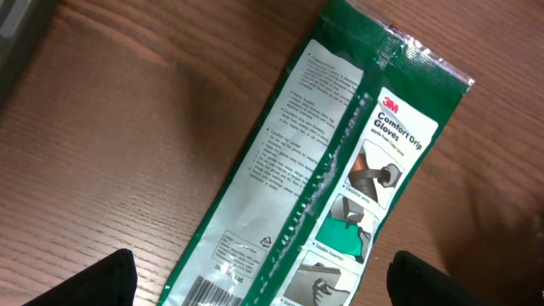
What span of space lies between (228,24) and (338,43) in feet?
0.28

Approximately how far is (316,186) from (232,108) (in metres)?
0.09

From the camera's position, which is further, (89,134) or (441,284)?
(89,134)

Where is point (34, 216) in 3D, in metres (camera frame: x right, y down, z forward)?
(-0.163, 0.044, 0.206)

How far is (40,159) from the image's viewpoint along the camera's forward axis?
208 mm

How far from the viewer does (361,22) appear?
0.838 feet

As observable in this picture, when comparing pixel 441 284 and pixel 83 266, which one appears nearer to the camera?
pixel 441 284

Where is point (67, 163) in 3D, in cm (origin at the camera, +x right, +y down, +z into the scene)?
(-14.3, 0.7, 21.2)

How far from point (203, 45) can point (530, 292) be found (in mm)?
372

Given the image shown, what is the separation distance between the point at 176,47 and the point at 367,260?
0.718 ft

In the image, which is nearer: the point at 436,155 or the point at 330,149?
the point at 330,149

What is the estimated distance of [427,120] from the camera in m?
0.26

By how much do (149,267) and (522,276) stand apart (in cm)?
33.6

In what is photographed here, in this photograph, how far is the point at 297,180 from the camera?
23.1cm

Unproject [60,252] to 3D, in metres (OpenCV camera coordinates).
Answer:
(-0.148, 0.069, 0.210)

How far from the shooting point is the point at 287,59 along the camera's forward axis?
249 millimetres

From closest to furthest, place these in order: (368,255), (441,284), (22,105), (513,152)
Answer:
(441,284) → (22,105) → (368,255) → (513,152)

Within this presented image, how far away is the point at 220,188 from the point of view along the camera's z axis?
23.6 cm

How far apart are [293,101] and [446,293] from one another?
0.18m

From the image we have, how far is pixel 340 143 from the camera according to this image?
23.8cm

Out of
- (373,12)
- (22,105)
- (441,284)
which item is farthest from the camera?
(373,12)

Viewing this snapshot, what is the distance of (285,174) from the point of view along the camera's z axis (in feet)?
0.75

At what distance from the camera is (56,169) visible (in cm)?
21.0
